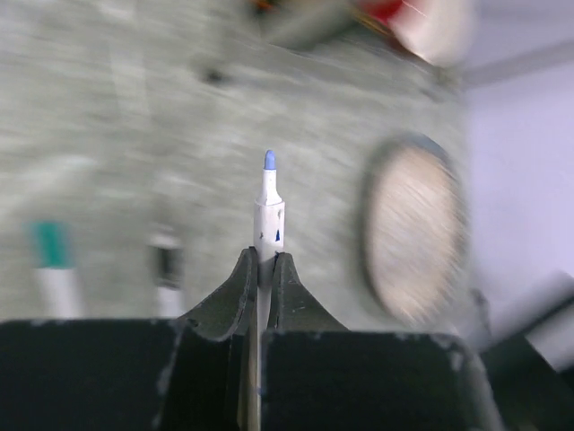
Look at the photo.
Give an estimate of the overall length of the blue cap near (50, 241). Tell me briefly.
1.2 in.
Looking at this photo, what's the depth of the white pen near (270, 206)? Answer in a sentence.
The camera is 5.4 in from the white pen near (270, 206).
